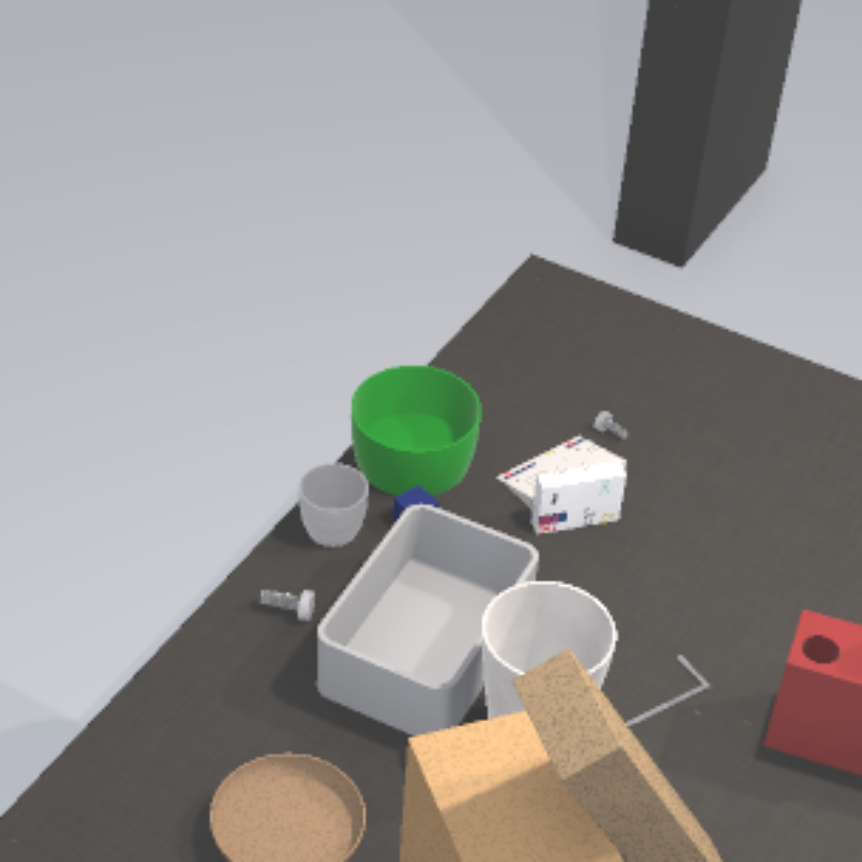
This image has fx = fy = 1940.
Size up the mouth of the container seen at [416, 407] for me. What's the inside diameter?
Roughly 8.6 cm

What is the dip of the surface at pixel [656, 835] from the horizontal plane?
Roughly 90°

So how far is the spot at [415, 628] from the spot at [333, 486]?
Roughly 12.6 cm

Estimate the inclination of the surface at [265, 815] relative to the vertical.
Roughly 90°

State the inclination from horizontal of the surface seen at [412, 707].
Roughly 90°

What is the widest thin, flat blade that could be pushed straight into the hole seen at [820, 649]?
Roughly 2.2 cm

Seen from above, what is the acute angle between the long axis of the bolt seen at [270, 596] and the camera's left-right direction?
Roughly 13°

